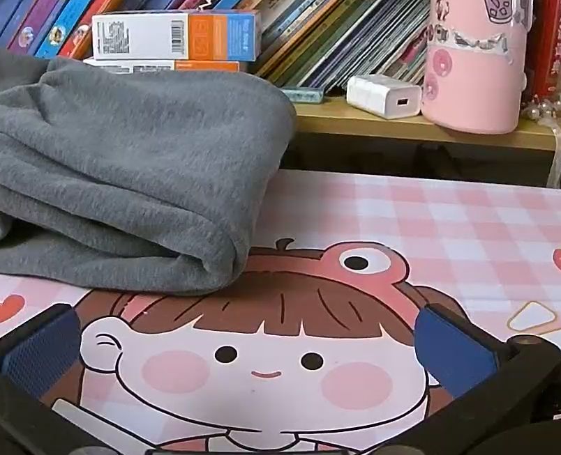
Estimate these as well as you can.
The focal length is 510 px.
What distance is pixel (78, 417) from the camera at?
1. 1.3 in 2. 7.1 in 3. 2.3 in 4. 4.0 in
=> 2.
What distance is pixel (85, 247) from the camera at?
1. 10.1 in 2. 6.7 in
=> 1.
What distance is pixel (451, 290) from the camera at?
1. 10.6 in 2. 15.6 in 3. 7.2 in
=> 1.
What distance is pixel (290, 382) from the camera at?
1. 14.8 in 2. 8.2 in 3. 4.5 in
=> 2.
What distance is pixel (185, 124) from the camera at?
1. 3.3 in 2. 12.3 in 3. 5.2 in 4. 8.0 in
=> 2.
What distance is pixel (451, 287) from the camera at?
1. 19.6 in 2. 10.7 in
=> 2.
